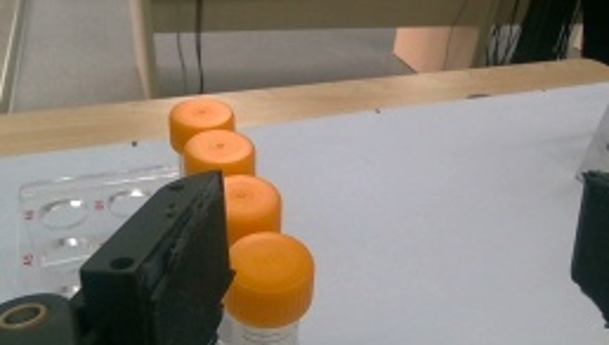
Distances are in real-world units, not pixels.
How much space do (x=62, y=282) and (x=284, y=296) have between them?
3.98 inches

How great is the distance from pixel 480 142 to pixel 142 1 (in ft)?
4.168

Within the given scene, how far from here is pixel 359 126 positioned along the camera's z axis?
0.423 meters

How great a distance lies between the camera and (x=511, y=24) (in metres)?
1.805

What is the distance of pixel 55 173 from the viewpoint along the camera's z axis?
0.341m

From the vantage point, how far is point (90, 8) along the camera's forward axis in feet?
8.732

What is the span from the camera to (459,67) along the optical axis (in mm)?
1904

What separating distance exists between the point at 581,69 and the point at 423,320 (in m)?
0.515

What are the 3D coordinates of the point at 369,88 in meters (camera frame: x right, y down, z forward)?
(0.068, -0.086, 0.531)

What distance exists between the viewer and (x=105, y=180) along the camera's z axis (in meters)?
0.221

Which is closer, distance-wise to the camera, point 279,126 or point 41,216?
point 41,216

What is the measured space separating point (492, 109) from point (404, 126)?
3.94 inches

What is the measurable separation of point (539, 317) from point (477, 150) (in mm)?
172

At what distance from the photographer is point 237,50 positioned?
2315 mm

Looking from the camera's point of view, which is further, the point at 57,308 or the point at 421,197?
the point at 421,197

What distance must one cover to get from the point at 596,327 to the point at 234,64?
204.1cm

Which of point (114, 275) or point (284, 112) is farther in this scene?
point (284, 112)

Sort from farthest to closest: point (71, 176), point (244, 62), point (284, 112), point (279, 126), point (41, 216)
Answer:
point (244, 62)
point (284, 112)
point (279, 126)
point (71, 176)
point (41, 216)

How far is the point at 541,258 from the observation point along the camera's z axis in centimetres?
30.4

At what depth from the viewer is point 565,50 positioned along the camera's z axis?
149.0 centimetres

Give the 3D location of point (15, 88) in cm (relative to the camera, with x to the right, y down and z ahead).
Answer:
(-100.7, -29.2, 189.6)

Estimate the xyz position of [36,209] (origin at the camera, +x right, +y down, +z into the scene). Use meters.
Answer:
(-0.101, 0.014, 0.203)

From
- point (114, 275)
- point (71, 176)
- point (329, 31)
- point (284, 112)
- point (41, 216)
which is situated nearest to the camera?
point (114, 275)
